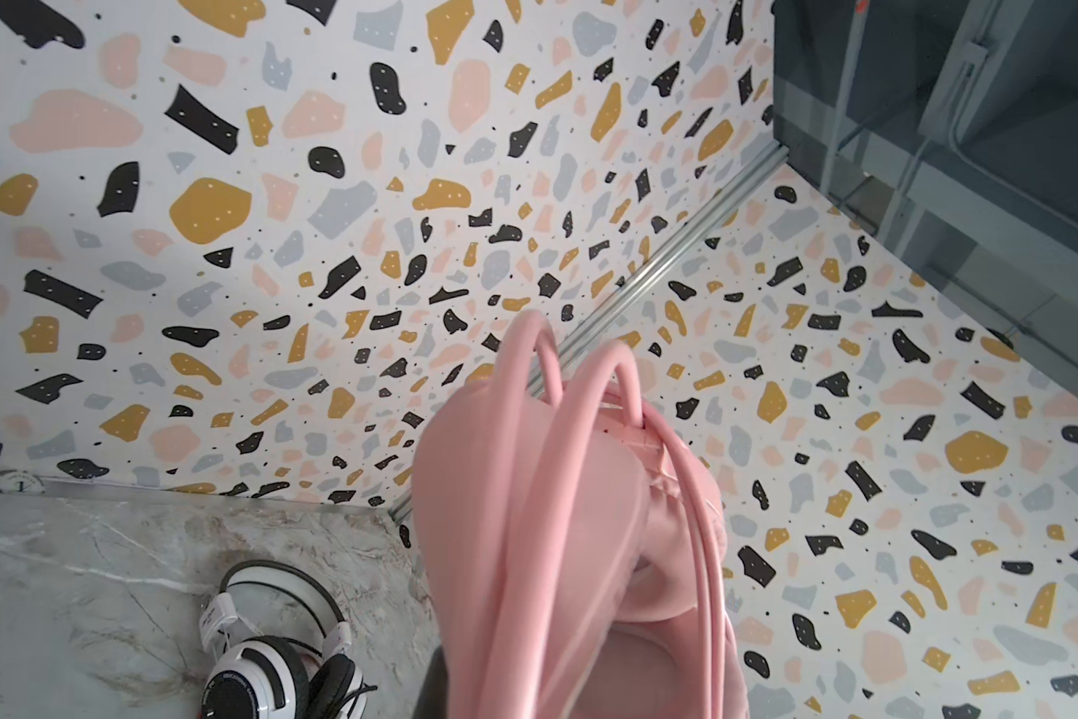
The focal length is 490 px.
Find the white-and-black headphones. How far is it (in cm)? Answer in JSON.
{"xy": [283, 712], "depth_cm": 45.2}
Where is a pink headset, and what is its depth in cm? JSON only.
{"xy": [535, 634], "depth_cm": 6.4}
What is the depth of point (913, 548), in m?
0.682
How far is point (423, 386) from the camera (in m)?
0.790
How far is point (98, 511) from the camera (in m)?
0.529
